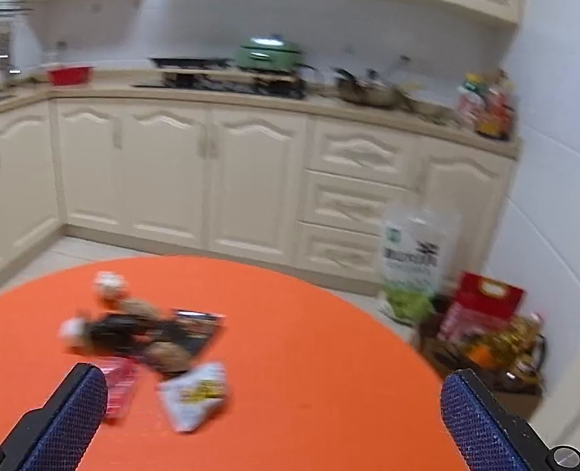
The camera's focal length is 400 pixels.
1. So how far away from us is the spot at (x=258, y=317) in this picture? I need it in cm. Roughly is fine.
Approximately 49 cm.
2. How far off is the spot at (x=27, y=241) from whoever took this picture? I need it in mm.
Approximately 1633 mm.
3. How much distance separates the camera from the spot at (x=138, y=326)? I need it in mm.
Approximately 438 mm.
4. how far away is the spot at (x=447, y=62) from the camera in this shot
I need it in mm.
Approximately 1875 mm.
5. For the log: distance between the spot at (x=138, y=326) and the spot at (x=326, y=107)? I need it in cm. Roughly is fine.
Approximately 135 cm.
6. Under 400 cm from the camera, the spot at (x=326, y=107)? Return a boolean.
True
